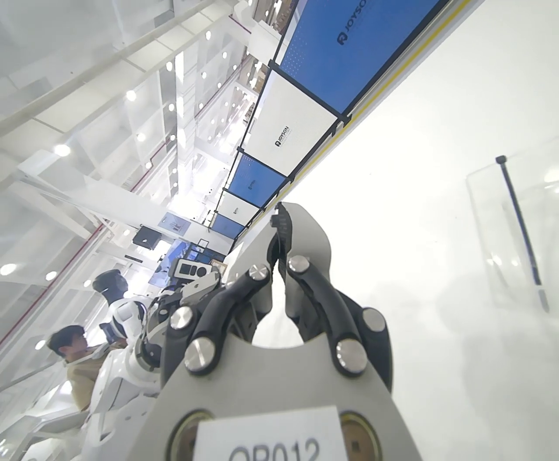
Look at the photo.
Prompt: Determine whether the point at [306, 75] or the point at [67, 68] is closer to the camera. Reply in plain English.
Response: The point at [306, 75], by the look of it.

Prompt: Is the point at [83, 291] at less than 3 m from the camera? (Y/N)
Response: N

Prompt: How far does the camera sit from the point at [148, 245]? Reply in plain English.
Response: Depth: 5.41 m.

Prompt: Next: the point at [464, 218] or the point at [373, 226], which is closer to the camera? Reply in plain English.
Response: It's the point at [464, 218].

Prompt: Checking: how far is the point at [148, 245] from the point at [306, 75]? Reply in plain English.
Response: Best guess: 5.66 m.

